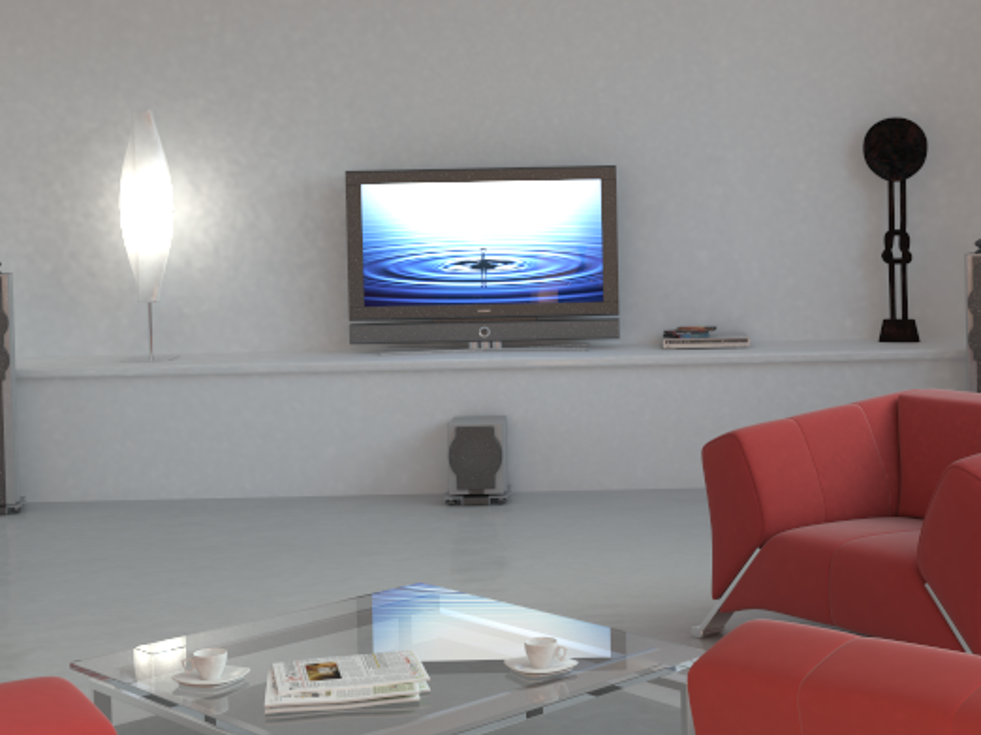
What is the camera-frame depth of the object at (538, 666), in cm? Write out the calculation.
Opposite edges: (504, 662), (577, 662)
Physical size parallel to the image plane ≈ 17.5 cm
Apparent size = 577 − 504 = 73 px
Focal length ≈ 1670 px
Distance from the camera = focal length × physical size ÷ apparent size = 1670 × 17.5 ÷ 73 = 400.3 cm
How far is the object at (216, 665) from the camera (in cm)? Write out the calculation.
Opposite edges: (175, 675), (248, 672)
Physical size parallel to the image plane ≈ 17.3 cm
Apparent size = √((248 − 175)² + (675 − 672)²) = 73 px
Distance from the camera = focal length × physical size ÷ apparent size = 1670 × 17.3 ÷ 73 = 395.8 cm
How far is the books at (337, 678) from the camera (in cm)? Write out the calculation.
Opposite edges: (265, 691), (429, 676)
Physical size parallel to the image plane ≈ 38.0 cm
Apparent size = √((429 − 265)² + (691 − 676)²) = 165 px
Distance from the camera = focal length × physical size ÷ apparent size = 1670 × 38.0 ÷ 165 = 384.6 cm
